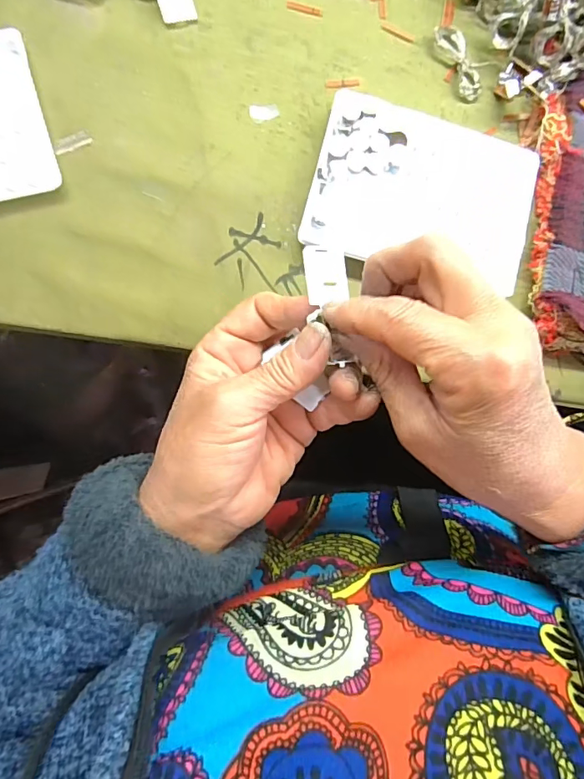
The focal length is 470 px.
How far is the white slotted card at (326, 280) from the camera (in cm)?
22.4
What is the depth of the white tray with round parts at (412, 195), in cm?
28.5
